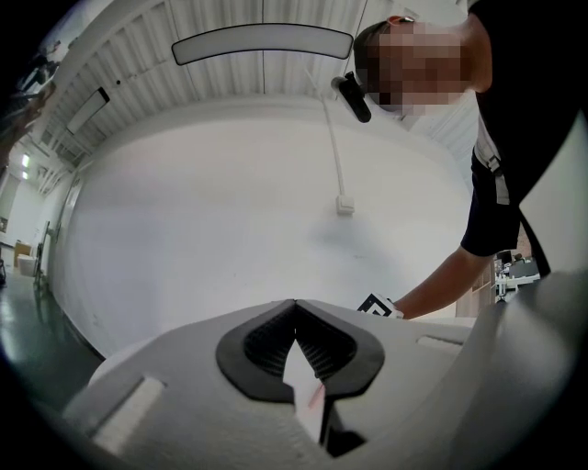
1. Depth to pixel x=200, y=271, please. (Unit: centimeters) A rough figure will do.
59 centimeters.
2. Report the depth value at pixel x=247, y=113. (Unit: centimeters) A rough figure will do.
95 centimeters.
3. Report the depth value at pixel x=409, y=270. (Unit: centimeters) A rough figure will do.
70 centimeters.
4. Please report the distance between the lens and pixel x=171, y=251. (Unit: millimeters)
599 millimeters.
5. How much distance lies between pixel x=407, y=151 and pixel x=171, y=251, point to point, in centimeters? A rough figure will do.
206 centimeters.
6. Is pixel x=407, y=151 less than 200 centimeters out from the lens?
Yes.
